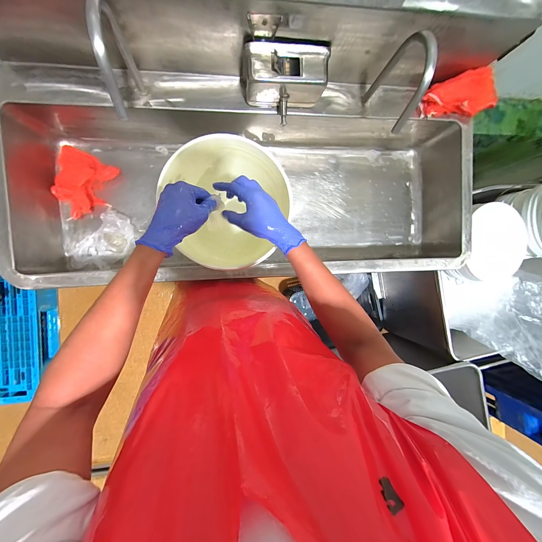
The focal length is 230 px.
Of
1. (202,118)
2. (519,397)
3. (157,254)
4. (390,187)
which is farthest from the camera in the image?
(519,397)

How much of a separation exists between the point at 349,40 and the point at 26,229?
0.961 meters

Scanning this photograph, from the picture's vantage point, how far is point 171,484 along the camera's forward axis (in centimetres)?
18.2

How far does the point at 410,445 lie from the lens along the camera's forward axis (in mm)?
193

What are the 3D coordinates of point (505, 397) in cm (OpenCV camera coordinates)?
(125.3, 67.4, 122.7)

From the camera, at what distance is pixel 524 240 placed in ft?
2.881

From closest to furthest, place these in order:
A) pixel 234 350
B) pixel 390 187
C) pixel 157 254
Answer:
pixel 234 350 → pixel 157 254 → pixel 390 187

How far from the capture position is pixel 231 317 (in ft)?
1.219

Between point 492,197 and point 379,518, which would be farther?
point 492,197

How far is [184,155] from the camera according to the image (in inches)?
19.53

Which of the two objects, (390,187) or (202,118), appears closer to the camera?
(202,118)

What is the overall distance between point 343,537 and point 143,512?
0.475 feet

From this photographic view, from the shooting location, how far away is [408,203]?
90.8cm

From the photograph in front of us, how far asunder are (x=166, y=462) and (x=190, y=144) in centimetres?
53.0

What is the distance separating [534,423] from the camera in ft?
3.729

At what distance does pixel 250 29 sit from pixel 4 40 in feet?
1.706

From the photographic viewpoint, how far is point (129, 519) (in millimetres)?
171

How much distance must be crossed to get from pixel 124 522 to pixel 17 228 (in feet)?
2.559

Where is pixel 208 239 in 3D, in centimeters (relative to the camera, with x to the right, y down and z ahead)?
(-21.8, -10.9, 79.9)

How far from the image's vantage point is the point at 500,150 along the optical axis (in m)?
1.069

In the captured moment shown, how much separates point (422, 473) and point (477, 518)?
3.2cm

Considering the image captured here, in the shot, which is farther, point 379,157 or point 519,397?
point 519,397

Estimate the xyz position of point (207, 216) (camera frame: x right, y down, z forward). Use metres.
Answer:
(-0.113, -0.097, 0.406)
